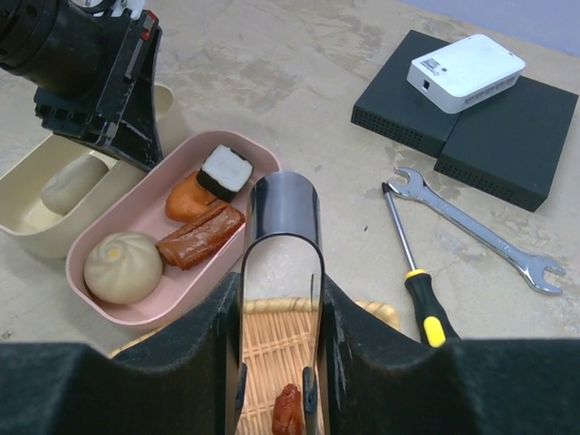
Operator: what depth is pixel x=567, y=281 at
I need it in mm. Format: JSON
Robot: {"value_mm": 333}
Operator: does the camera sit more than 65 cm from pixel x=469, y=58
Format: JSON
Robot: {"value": false}
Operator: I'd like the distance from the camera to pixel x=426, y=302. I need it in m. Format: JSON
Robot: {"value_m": 0.300}
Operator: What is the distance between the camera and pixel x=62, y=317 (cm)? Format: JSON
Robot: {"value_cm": 30.9}
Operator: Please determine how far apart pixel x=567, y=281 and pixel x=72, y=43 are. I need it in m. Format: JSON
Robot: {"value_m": 0.412}
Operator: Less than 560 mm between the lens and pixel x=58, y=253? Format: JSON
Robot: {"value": true}
